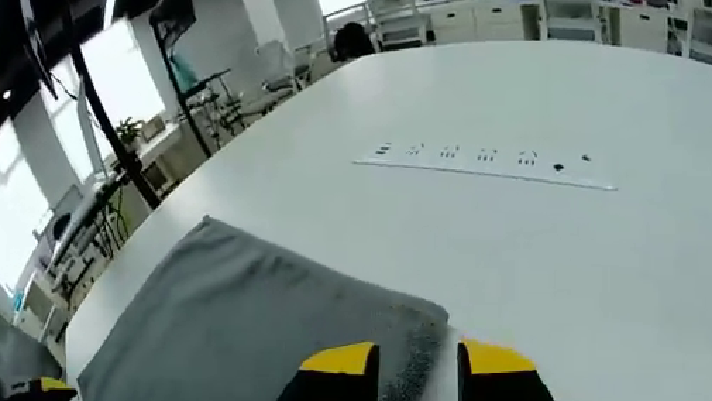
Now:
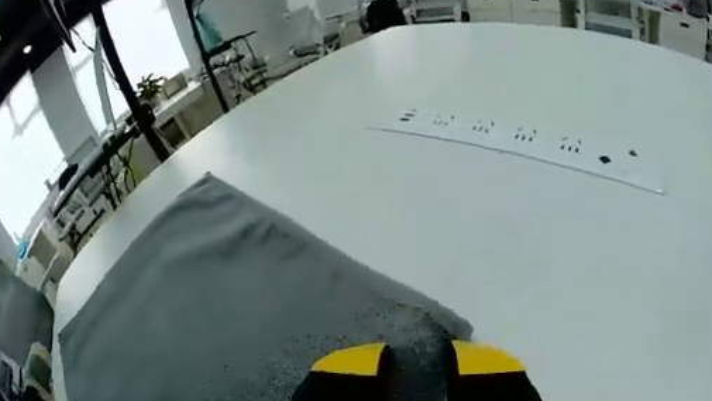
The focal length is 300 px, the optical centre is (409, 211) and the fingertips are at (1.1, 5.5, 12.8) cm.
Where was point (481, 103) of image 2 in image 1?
[450, 125]
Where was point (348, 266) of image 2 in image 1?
[349, 284]
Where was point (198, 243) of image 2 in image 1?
[206, 284]
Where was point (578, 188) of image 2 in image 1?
[544, 198]
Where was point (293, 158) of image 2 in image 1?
[285, 197]
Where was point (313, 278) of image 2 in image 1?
[317, 301]
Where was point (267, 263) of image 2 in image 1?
[273, 293]
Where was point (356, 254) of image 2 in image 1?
[354, 275]
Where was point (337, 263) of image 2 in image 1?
[338, 283]
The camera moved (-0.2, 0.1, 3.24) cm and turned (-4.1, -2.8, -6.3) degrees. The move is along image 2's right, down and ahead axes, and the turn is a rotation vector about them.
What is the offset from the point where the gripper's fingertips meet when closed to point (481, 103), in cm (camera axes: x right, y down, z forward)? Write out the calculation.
Same point in image 1: (450, 125)
Lens distortion: small
With the camera's turn undone = (450, 125) rotated by (4.1, 2.8, 6.3) degrees = (477, 106)
Parallax in x = 477 − 481 = -4 px, too small to triangulate
Depth ≈ 30.8 cm
Right of the camera ≈ 7.9 cm
Down from the camera ≈ -11.8 cm
Offset = (right, down, depth) − fingertips = (7.9, -11.8, 30.8) − (1.1, 5.5, 12.8) = (6.8, -17.3, 18.0) cm
Would closing now pinch that exact spot? no
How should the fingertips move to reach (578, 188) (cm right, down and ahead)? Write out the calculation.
Same point in image 1: (544, 198)
Lens distortion: too large to triangulate
Depth ≈ 18.9 cm
Right of the camera ≈ 12.1 cm
Down from the camera ≈ -1.6 cm
Offset = (right, down, depth) − fingertips = (12.1, -1.6, 18.9) − (1.1, 5.5, 12.8) = (11.0, -7.1, 6.1) cm
Would closing now pinch that exact spot? no
